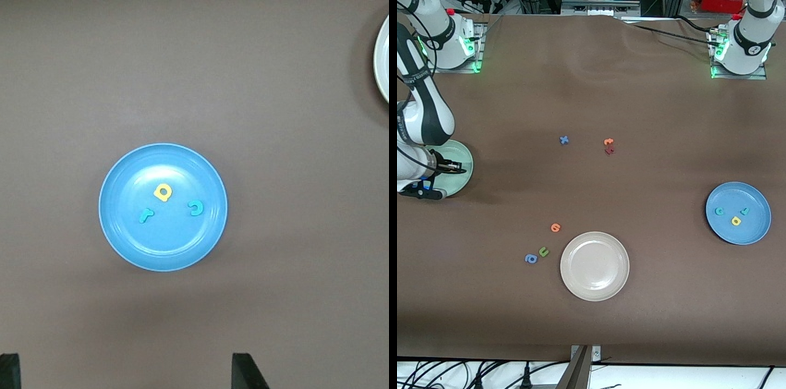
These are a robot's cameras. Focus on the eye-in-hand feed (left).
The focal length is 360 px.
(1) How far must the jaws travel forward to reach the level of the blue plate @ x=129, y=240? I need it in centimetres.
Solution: approx. 41.0 centimetres
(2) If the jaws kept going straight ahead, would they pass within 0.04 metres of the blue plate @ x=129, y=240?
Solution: yes
